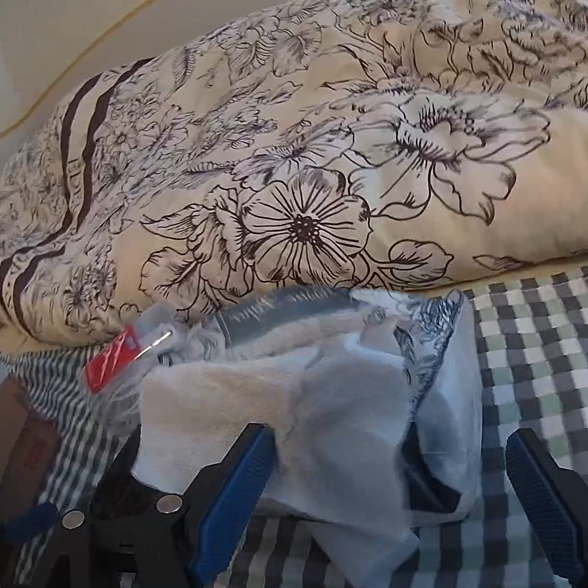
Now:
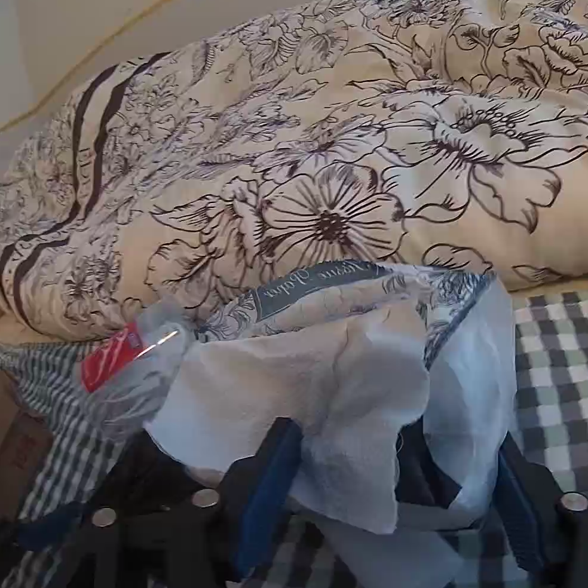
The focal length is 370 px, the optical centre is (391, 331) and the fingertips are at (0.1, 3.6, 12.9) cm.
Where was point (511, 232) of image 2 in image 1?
[470, 225]
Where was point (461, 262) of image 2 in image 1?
[424, 255]
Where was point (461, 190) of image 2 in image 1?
[422, 188]
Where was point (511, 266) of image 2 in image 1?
[471, 257]
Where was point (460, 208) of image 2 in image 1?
[421, 205]
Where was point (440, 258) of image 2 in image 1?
[404, 253]
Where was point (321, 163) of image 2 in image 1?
[293, 169]
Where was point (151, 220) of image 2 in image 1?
[141, 229]
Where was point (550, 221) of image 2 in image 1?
[505, 213]
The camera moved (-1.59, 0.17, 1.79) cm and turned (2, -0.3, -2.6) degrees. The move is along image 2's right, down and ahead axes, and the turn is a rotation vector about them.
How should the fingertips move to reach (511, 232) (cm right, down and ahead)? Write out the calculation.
Same point in image 1: (470, 225)
Lens distortion: too large to triangulate
Depth by eye ≈ 18.5 cm
Right of the camera ≈ 6.4 cm
Down from the camera ≈ -5.3 cm
Offset = (right, down, depth) - fingertips = (6.4, -5.3, 18.5) - (0.1, 3.6, 12.9) = (6.3, -8.9, 5.6) cm
If I closed now, would that point be between the fingertips? no
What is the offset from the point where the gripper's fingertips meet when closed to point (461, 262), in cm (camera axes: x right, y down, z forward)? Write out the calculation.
Same point in image 1: (424, 255)
Lens distortion: small
Without the rotation = (424, 255) rotated by (-2, 0.3, 2.6) degrees = (429, 270)
Disparity in x = 429 - 461 = -32 px
Pixels from centre = 429 - 391 = 38 px
Depth = (focal length · move right - pixels from centre · move ahead) / disparity = (370 · (-1.59) - 38 · 1.79) / (-32) = (-588.3 - 68.02) / (-32) = -656.32 / (-32) = 20.5 cm
Right of the camera ≈ 4.0 cm
Down from the camera ≈ -4.0 cm
Offset = (right, down, depth) - fingertips = (4.0, -4.0, 20.5) - (0.1, 3.6, 12.9) = (3.9, -7.6, 7.6) cm
If I closed now, would that point be between the fingertips? no
